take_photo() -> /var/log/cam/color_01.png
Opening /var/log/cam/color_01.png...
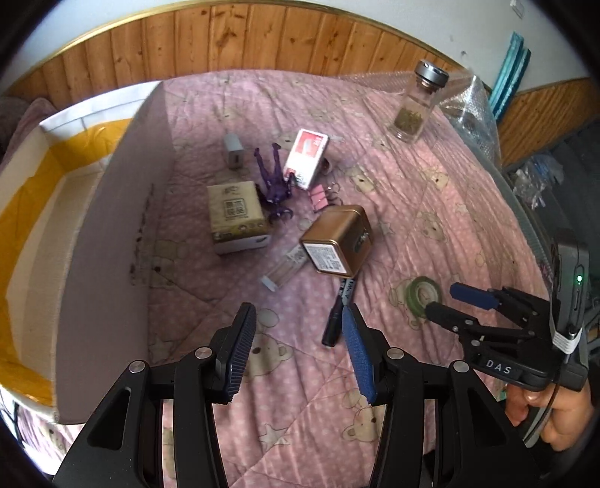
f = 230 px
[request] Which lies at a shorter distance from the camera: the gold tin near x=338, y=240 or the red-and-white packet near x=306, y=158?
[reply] the gold tin
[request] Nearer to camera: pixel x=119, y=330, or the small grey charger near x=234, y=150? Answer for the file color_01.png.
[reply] pixel x=119, y=330
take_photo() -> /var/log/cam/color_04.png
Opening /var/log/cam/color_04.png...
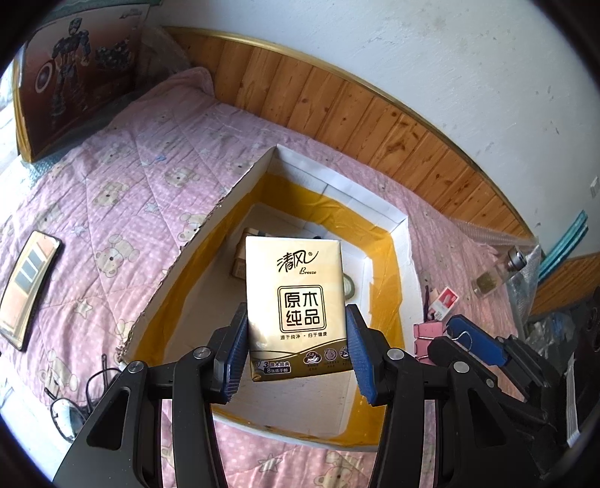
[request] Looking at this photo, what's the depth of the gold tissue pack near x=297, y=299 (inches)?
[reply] 4.3 inches
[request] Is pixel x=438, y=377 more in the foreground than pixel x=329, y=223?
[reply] yes
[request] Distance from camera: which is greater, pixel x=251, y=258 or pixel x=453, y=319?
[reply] pixel x=453, y=319
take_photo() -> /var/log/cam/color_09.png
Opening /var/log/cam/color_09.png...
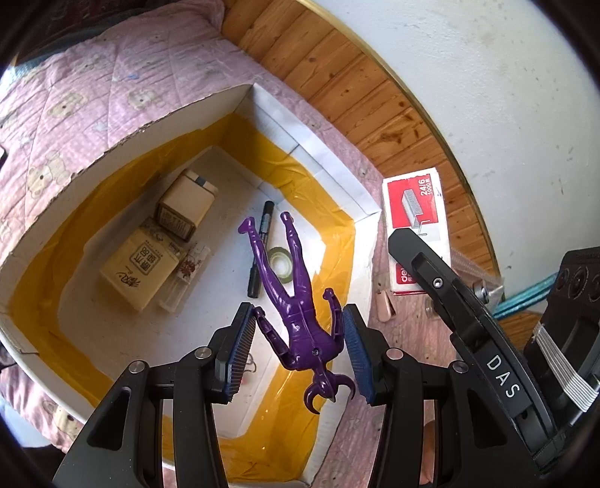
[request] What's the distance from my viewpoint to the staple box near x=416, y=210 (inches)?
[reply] 4.8 inches
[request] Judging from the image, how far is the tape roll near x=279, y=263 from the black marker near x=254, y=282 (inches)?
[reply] 2.0 inches
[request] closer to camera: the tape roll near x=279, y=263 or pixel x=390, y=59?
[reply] the tape roll near x=279, y=263
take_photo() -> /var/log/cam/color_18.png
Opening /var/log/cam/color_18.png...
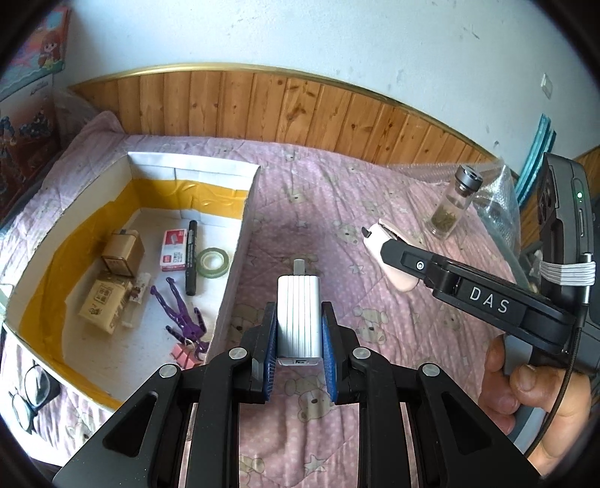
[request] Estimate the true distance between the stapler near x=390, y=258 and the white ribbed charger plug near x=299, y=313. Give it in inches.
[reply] 3.4 inches
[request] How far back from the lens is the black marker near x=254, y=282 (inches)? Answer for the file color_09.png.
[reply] 10.0 inches
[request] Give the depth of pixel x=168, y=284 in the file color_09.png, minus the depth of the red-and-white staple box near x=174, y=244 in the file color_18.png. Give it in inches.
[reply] -4.1 inches
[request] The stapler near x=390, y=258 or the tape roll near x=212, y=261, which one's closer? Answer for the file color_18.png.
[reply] the stapler
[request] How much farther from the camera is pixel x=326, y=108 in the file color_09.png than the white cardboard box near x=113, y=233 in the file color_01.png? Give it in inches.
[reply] 16.5 inches
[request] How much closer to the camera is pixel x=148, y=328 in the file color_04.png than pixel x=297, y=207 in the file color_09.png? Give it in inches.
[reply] 7.1 inches
